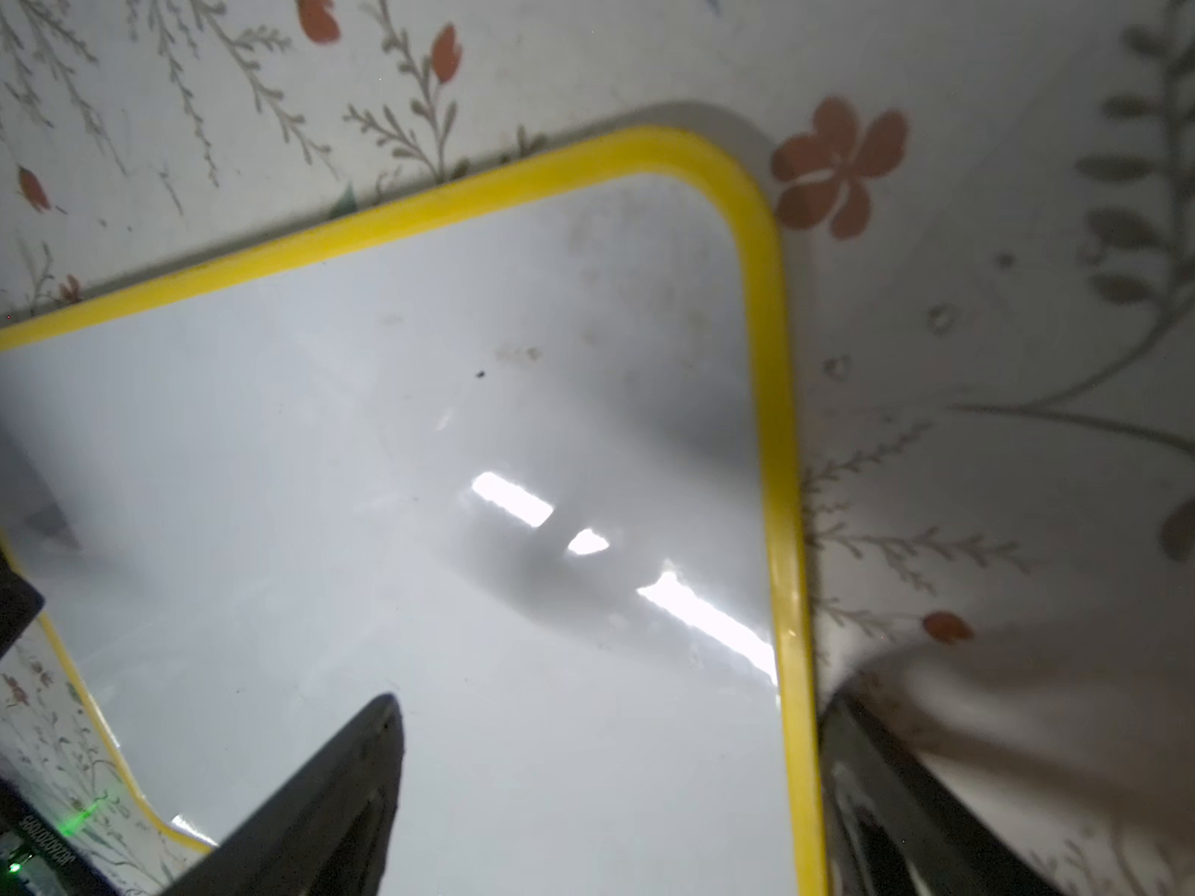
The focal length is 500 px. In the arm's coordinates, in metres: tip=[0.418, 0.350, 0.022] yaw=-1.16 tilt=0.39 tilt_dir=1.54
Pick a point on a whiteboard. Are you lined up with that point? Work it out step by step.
Whiteboard: at (390, 389)
Going straight down, the gripper lands at: (639, 684)
Error right in the image ≈ -0.055 m
Error up in the image ≈ 0.054 m
Image right, in the arm's axes = (cos(yaw), sin(yaw)) = (cos(-1.16), sin(-1.16)) = (0.399, -0.917)
Image up, in the arm's axes = (-sin(yaw), cos(yaw)) = (0.917, 0.399)
Move = error right × image right + error up × image up = -0.055 × (0.399, -0.917) + 0.054 × (0.917, 0.399) = (0.028, 0.072) m
New position = tip + move = (0.418, 0.350) + (0.028, 0.072) = (0.446, 0.422) m
Distance to move = √(0.028² + 0.072²) = 0.077 m
Lined up (within 0.02 m)? 0.077 ≥ 0.02, so no
